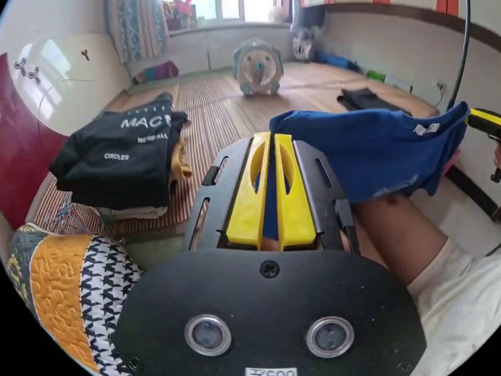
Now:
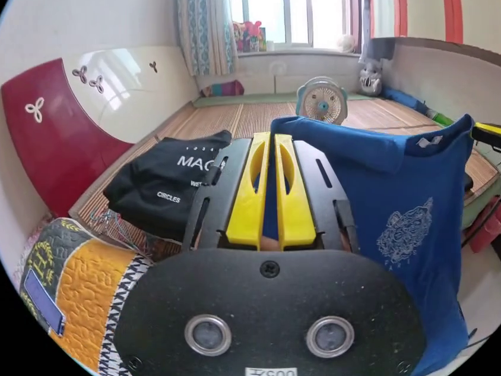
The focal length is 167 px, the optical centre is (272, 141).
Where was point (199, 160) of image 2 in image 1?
[143, 119]
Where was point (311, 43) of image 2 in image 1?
[243, 16]
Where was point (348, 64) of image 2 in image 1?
[280, 34]
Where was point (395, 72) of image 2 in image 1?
[326, 38]
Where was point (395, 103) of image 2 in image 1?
[328, 65]
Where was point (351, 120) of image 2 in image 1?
[289, 81]
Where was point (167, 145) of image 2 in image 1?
[107, 117]
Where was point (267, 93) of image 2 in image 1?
[202, 70]
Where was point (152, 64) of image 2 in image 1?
[84, 52]
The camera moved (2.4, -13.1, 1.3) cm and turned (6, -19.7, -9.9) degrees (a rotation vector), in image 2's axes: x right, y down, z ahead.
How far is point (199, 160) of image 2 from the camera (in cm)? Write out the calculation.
In image 1: (143, 119)
Lens distortion: too large to triangulate
Depth ≈ 51.1 cm
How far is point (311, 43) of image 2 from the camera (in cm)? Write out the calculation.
In image 1: (243, 16)
Lens distortion: too large to triangulate
Depth ≈ 201.7 cm
